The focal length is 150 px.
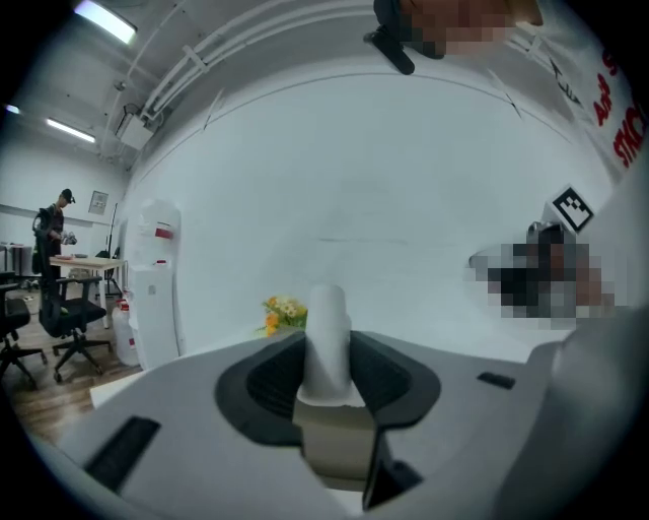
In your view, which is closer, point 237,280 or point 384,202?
point 384,202

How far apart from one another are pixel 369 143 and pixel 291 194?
387mm

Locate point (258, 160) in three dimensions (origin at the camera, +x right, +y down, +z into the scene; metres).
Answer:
(-0.339, -0.495, 0.658)

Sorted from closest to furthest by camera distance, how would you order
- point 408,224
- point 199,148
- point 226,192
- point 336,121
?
point 408,224, point 336,121, point 226,192, point 199,148

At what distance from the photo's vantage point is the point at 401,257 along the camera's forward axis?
480mm

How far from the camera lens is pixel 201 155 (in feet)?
2.675

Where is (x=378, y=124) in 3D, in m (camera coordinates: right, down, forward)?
(0.233, -0.589, 0.521)

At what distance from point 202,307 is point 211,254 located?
1.001ft

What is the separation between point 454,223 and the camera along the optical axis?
17.17 inches

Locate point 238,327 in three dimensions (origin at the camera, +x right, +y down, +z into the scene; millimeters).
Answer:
(-404, 321, 625)

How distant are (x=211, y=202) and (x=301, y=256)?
0.659m

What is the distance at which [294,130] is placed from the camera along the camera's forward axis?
0.620 metres

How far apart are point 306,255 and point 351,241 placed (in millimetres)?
170

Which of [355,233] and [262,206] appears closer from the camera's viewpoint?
[355,233]

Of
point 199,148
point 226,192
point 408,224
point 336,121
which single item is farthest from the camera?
point 199,148

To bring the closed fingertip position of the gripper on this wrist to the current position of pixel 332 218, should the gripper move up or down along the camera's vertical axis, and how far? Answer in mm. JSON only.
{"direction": "up", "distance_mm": 200}

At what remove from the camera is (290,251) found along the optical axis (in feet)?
1.896

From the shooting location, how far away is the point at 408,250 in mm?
475

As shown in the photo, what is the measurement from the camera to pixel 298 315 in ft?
1.277

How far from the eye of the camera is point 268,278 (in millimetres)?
596

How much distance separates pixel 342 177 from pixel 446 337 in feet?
2.315

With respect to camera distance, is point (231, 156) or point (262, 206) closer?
point (262, 206)

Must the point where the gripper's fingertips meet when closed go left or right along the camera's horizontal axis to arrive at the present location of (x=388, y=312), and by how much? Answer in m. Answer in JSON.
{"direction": "right", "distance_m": 0.206}

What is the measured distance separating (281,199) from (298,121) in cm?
45.7

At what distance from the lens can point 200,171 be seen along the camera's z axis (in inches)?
31.22

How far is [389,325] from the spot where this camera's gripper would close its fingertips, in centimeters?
45.4

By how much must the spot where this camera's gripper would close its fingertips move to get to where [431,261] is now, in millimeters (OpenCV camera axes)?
(347, -45, 343)
